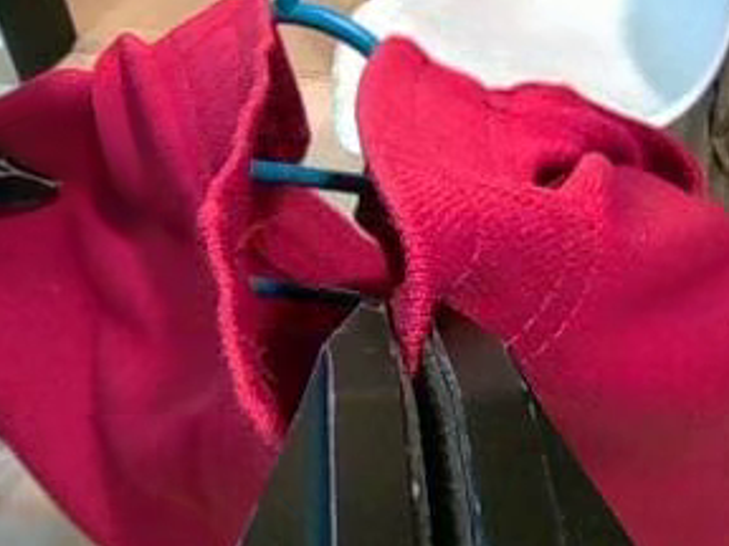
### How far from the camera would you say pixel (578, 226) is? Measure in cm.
11.9 centimeters from the camera.

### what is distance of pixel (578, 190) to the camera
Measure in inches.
4.8 inches.

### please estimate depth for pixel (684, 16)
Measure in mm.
Depth: 966 millimeters.

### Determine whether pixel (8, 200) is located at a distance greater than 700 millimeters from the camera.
No

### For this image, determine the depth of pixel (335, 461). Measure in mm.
78 millimeters, roughly.

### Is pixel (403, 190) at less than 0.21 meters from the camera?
Yes

